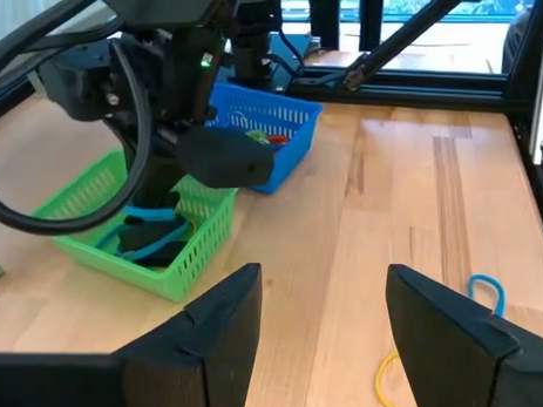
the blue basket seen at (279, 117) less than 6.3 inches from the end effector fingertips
No

